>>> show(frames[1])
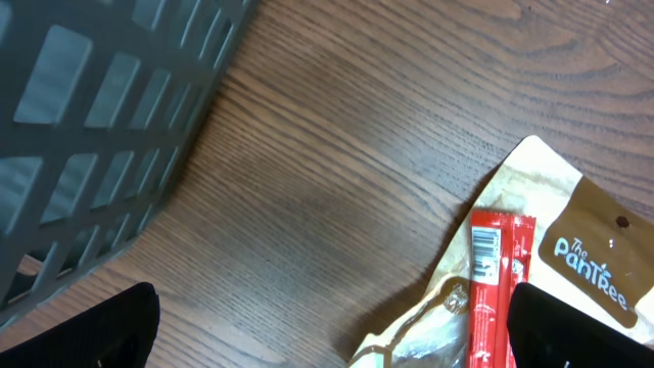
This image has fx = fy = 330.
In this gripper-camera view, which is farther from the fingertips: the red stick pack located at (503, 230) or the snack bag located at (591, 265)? The snack bag.
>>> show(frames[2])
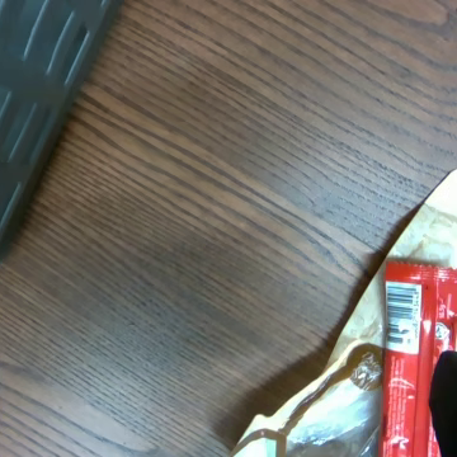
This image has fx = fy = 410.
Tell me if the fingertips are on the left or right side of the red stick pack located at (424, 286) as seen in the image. Left.
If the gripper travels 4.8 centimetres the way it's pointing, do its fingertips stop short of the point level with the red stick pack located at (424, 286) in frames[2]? Yes.
